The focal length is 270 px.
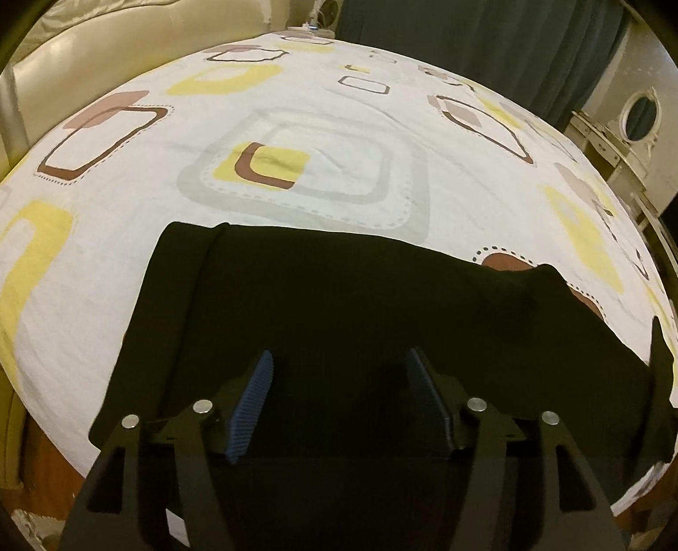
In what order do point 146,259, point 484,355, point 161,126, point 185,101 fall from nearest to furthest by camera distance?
point 484,355
point 146,259
point 161,126
point 185,101

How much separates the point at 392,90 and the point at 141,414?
0.641 m

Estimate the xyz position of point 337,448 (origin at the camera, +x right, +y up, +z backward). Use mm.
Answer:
(-1, -75, -100)

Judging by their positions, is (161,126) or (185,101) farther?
(185,101)

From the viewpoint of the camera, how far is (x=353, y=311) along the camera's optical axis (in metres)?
0.137

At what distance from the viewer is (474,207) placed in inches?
10.12

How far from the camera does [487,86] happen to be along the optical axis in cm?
185.9

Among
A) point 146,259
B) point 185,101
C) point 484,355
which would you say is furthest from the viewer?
point 185,101

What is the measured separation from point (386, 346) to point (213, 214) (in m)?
0.163

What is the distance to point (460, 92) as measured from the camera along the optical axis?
0.660 meters

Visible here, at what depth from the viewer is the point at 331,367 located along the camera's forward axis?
0.398 ft

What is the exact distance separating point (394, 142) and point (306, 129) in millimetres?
111

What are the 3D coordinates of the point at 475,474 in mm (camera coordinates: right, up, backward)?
(30, -43, -41)

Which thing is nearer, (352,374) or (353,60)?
(352,374)

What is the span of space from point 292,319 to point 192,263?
0.066 meters

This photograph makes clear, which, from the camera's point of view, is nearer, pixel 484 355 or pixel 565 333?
pixel 484 355

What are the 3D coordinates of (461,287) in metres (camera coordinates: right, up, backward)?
(0.078, -0.007, -0.159)

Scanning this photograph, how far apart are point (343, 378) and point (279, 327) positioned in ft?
0.129

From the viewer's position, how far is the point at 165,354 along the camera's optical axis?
0.354 ft

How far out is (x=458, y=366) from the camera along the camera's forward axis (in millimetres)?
133

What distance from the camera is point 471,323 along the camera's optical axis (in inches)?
5.83

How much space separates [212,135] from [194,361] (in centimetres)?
27.4

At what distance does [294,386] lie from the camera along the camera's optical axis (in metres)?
0.114
